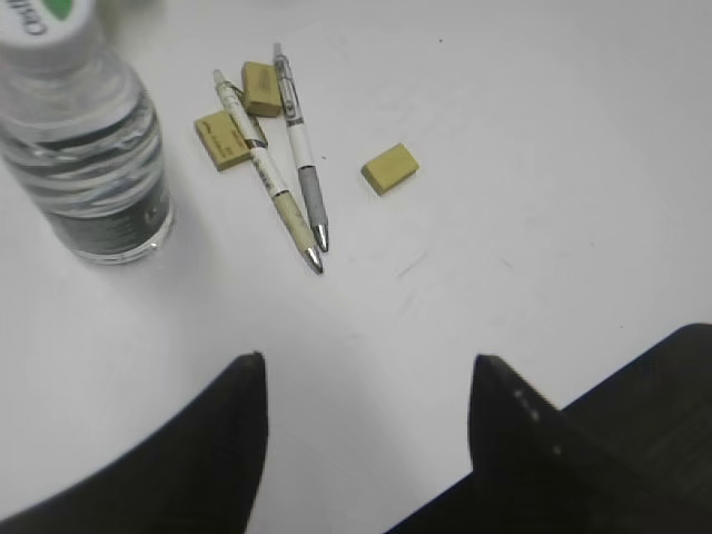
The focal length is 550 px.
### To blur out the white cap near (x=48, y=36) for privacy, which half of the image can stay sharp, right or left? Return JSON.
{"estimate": "right"}

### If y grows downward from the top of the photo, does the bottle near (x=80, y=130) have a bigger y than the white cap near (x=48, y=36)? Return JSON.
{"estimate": "yes"}

